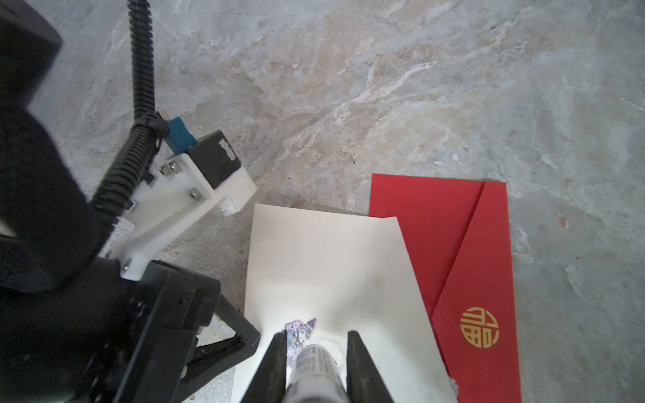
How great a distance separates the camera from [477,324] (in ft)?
0.556

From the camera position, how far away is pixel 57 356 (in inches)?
3.20

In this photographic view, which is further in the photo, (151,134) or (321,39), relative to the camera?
(321,39)

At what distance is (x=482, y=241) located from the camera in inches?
7.30

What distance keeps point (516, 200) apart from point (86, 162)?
44.4 centimetres

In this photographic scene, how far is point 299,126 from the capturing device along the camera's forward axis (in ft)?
0.784

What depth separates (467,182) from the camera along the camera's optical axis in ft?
0.661

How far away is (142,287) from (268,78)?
0.797 feet

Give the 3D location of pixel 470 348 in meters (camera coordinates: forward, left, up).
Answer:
(0.166, -0.117, -0.090)

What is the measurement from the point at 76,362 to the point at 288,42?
1.038 ft

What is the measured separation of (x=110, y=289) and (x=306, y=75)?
25.3 centimetres

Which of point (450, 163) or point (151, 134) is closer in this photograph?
point (151, 134)

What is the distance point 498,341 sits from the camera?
165mm

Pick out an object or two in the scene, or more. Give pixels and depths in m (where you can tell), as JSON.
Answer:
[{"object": "table", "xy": [348, 87], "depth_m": 0.244}, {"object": "red folded sheet", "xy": [471, 261], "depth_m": 0.182}, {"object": "white envelope", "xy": [314, 261], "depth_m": 0.198}, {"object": "glue stick", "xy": [314, 369]}, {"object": "torn sticker scrap", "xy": [300, 329], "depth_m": 0.184}]

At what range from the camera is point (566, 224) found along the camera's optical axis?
0.599 ft

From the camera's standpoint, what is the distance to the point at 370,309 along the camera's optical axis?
181 mm

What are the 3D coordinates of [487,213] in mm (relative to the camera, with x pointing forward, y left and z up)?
(191, -150, 3)

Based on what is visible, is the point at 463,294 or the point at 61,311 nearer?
the point at 61,311
